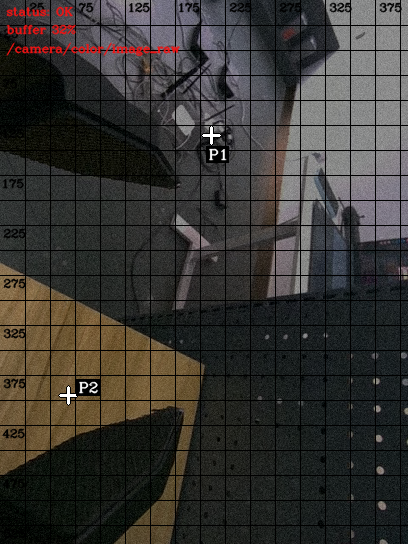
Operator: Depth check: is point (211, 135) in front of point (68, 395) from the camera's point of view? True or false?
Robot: False
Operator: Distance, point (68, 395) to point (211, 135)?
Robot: Around 165.2 cm, point to point.
